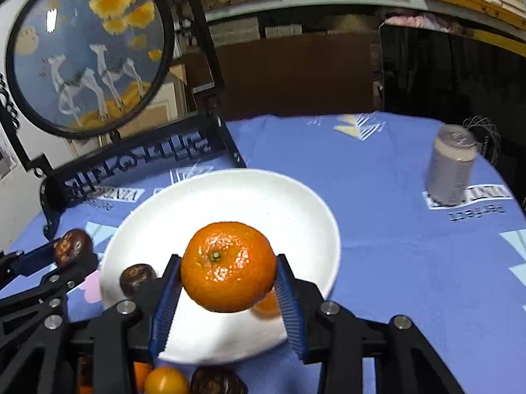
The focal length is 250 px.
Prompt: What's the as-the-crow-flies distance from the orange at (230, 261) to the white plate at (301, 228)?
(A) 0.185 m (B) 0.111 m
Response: A

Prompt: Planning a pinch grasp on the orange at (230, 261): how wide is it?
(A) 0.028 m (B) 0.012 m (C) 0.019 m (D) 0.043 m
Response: D

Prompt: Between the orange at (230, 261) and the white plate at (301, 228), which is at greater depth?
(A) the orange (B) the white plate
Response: B

